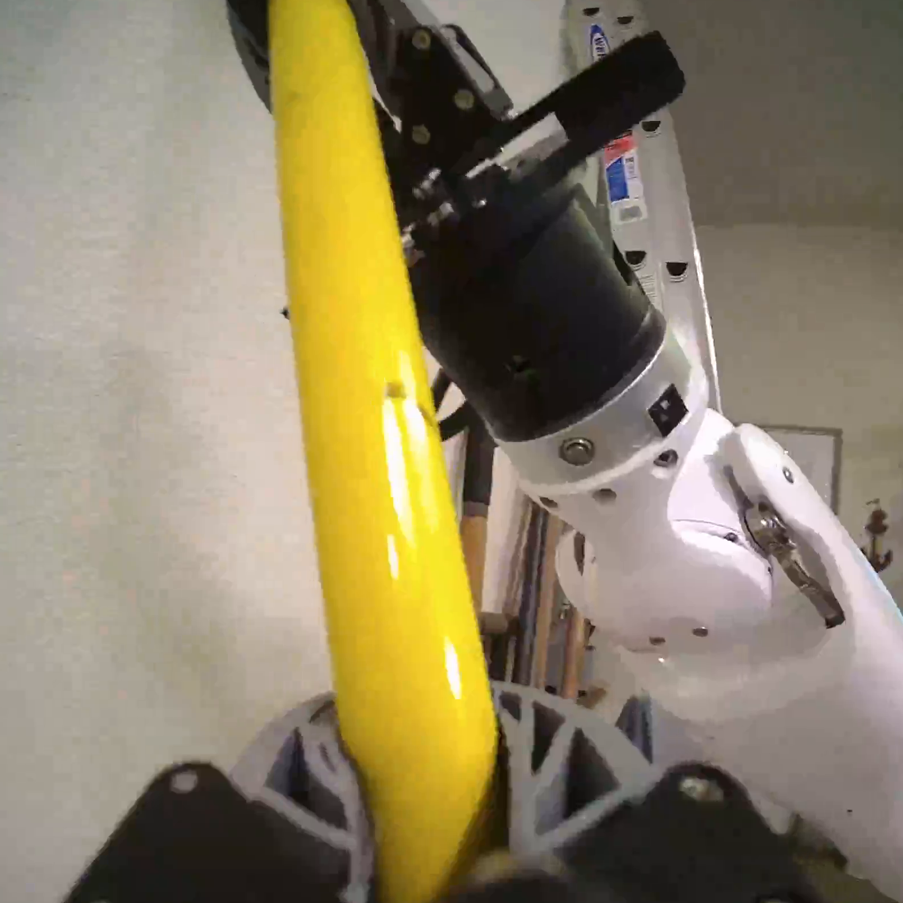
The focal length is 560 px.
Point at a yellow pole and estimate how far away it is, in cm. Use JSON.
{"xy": [415, 708], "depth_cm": 8.6}
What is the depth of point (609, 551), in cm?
20.6
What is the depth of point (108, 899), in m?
0.055
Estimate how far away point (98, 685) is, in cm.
30.0
